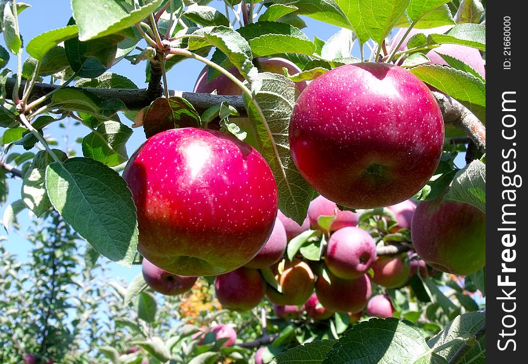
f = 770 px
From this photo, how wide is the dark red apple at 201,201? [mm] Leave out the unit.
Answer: 78
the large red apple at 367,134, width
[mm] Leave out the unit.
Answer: 76
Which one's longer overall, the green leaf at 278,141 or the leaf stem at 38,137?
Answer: green leaf
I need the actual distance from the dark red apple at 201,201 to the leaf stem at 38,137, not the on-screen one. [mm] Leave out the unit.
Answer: 97
